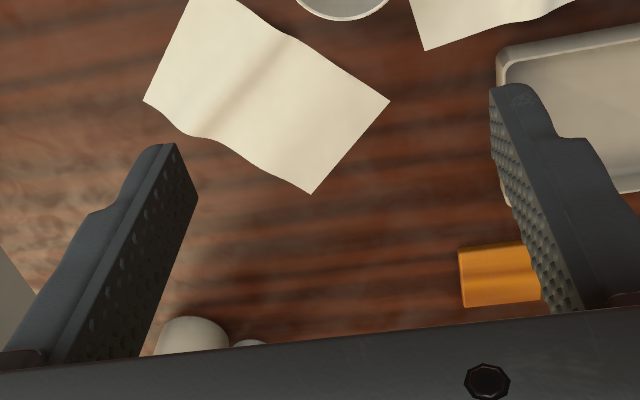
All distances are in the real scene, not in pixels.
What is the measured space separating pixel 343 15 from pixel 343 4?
0.018 metres

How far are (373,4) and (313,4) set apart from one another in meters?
0.036

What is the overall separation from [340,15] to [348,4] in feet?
0.058

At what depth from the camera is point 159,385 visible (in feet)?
0.230

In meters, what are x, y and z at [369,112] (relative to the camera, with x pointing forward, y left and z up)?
(0.475, -0.042, 0.074)

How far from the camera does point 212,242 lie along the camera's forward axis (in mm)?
573

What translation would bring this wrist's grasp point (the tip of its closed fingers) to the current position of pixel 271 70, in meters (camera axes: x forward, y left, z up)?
(0.302, 0.043, 0.091)

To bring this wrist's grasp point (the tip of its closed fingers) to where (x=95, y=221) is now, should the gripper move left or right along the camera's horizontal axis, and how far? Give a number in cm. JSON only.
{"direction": "left", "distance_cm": 5.5}

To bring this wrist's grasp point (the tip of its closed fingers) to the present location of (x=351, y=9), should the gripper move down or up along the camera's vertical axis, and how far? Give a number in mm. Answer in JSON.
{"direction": "up", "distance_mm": 103}

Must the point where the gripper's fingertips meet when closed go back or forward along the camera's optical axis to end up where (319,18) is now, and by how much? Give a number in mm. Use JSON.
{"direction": "forward", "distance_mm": 276}

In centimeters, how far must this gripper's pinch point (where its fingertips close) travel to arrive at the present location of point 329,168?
35.8

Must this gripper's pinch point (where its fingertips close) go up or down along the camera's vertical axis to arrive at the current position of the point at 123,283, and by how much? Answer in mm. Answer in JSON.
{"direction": "down", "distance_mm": 32}

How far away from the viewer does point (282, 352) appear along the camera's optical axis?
70 mm

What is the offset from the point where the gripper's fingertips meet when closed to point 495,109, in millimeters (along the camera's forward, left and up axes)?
(-20, -39, 7)

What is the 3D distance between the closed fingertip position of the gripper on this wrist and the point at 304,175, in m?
0.364

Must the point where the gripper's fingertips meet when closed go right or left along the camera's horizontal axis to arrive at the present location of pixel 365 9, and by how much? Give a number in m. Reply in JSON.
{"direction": "right", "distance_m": 0.024}

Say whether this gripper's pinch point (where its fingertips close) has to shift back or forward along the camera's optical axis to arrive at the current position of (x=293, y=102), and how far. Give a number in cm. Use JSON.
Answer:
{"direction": "forward", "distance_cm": 31.7}

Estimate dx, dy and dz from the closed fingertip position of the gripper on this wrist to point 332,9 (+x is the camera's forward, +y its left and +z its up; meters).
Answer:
(0.192, -0.004, 0.103)

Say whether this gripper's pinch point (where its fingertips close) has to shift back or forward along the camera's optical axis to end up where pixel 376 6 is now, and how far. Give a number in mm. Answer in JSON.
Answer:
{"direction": "forward", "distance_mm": 179}

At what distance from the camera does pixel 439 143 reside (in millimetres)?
490
